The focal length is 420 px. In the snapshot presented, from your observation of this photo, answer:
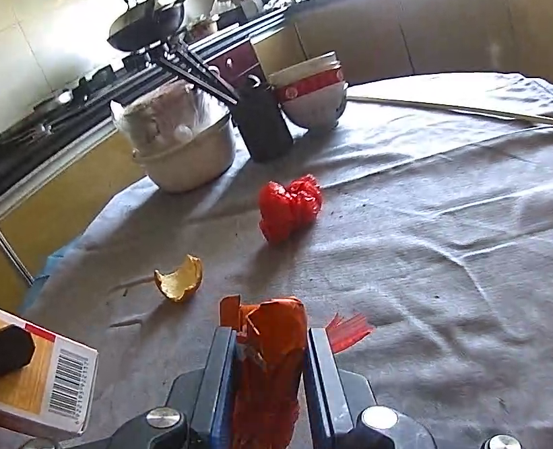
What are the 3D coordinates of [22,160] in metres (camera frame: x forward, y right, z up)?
(0.665, -0.474, 0.122)

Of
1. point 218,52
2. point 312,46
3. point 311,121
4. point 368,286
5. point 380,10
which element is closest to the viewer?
point 368,286

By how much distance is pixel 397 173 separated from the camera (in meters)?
0.458

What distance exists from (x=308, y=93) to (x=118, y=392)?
1.557ft

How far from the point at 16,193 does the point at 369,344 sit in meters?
0.678

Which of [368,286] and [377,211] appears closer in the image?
[368,286]

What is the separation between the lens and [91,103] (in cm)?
85.5

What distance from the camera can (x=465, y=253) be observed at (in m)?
0.313

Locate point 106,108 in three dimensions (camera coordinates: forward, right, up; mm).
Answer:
(828, -371, 256)

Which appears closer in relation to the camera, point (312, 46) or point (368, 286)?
point (368, 286)

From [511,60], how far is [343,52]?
0.665 meters

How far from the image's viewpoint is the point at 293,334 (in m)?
0.116

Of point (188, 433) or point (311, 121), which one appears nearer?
point (188, 433)

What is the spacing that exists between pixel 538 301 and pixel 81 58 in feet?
5.218

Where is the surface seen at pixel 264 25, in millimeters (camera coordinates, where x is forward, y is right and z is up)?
(1387, -40, 723)

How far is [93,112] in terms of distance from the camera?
0.798m

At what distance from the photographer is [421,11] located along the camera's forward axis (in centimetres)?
132.8

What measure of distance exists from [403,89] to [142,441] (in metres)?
0.725

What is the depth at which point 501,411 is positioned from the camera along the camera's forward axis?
195mm

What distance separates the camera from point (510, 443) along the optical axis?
0.066 metres

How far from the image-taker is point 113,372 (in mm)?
345

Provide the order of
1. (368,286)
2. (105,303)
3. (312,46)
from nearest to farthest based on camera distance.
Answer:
(368,286), (105,303), (312,46)

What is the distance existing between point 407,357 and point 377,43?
1.484 meters
